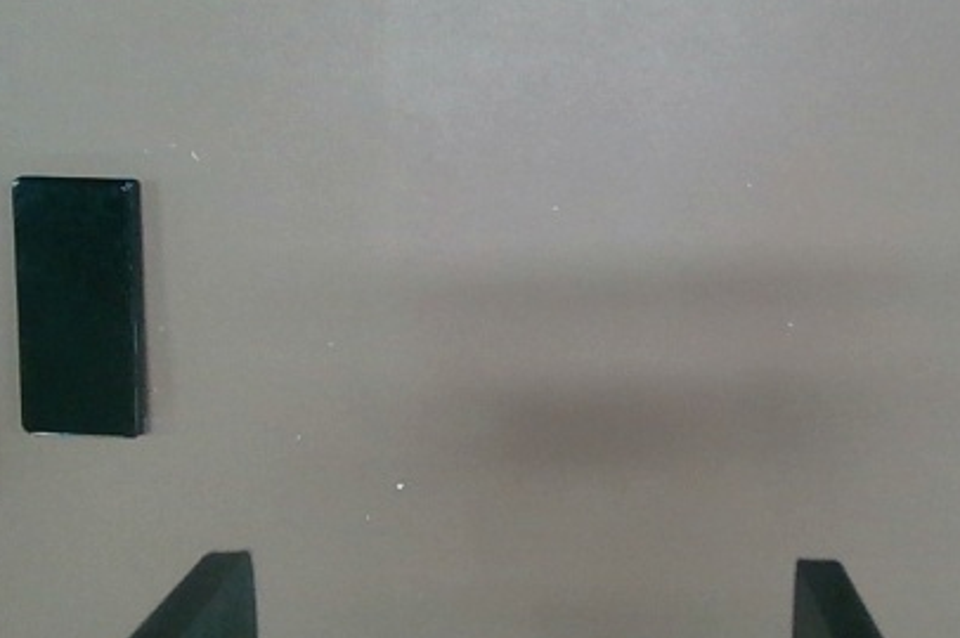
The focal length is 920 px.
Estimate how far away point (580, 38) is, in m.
0.53
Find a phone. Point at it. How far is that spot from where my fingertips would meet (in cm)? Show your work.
Where the fingertips would meet: at (534, 580), depth ~ 16.4 cm
Phone: at (81, 303), depth ~ 54.1 cm
Forward = object depth - fingertip depth = 54.1 - 16.4 = 37.7 cm
Right of the fingertips ~ -29.5 cm
Down from the fingertips ~ -2.6 cm
Distance = sqrt(forward**2 + right**2 + down**2) = sqrt(37.7**2 + (-29.5)**2 + (-2.6)**2) = 47.9 cm
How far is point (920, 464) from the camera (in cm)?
55.9
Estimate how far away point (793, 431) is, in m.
0.56
